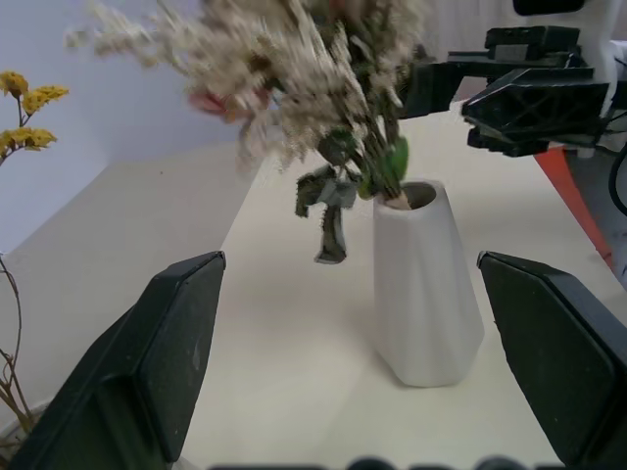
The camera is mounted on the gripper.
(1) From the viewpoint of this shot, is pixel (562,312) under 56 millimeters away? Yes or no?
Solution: no
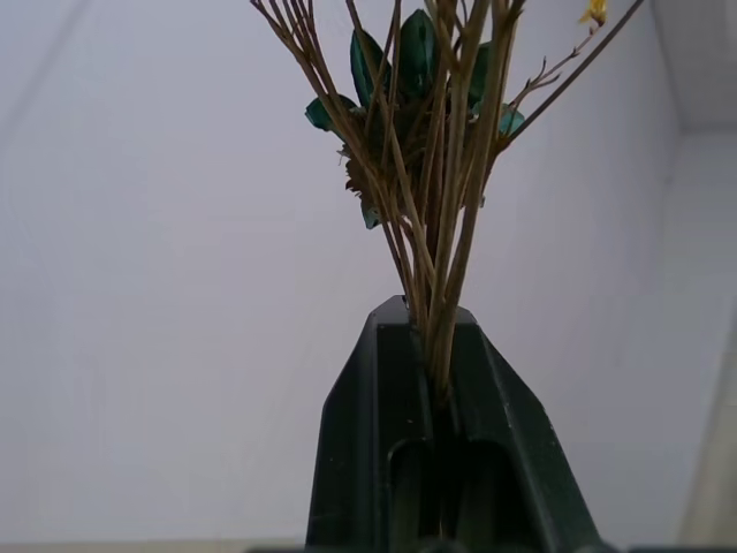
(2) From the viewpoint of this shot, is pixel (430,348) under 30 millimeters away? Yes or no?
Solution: no
